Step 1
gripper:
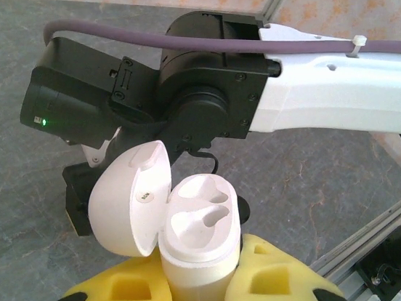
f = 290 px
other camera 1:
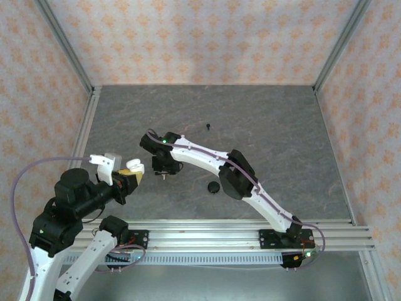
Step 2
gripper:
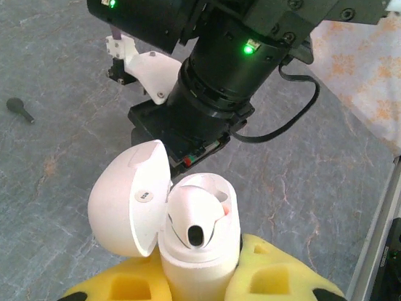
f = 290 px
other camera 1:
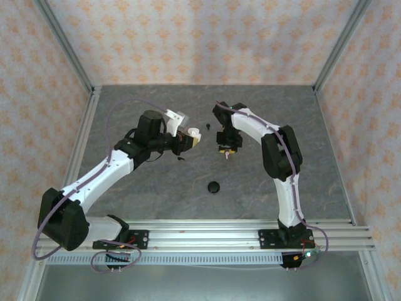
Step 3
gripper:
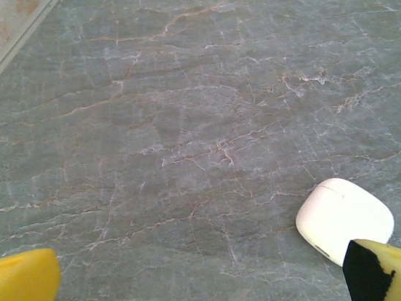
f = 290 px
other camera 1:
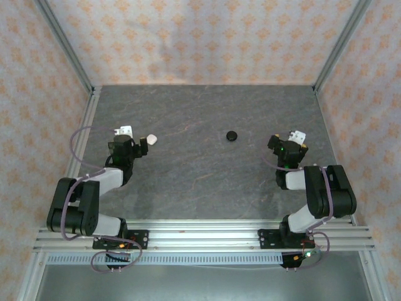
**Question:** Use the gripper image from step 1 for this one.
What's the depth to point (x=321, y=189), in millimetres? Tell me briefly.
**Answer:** Estimated at 570 millimetres.

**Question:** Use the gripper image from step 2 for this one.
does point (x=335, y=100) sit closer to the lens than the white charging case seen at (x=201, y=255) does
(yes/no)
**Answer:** no

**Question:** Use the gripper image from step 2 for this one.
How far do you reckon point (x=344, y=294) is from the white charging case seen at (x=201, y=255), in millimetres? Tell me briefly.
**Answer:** About 409 millimetres apart.

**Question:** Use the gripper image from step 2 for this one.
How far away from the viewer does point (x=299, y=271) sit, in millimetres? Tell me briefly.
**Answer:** 68 millimetres from the camera.

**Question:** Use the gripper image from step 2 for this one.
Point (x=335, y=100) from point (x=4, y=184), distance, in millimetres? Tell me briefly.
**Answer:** Roughly 617 millimetres in a straight line.

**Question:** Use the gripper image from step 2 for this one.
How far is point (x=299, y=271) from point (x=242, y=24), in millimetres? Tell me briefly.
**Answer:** Approximately 139 millimetres.

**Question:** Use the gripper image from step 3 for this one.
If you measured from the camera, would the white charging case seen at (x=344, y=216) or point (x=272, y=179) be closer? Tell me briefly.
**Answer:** the white charging case seen at (x=344, y=216)

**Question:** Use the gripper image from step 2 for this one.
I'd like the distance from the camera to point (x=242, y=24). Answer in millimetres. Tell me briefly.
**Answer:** Depth: 163 millimetres.

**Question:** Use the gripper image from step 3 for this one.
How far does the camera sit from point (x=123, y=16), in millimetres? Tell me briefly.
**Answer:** Estimated at 315 millimetres.

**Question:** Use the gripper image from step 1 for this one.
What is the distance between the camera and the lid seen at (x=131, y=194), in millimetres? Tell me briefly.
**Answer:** 65 millimetres, roughly.

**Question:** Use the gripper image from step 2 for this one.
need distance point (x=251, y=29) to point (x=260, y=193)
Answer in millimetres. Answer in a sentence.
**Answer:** I'd say 276 millimetres.

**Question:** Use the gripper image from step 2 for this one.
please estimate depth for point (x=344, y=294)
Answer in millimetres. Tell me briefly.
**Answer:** 382 millimetres from the camera.

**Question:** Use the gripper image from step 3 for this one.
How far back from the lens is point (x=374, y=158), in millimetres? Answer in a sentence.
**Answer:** The depth is 199 millimetres.

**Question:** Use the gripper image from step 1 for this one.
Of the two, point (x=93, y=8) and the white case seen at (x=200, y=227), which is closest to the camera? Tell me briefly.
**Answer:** Going with the white case seen at (x=200, y=227).

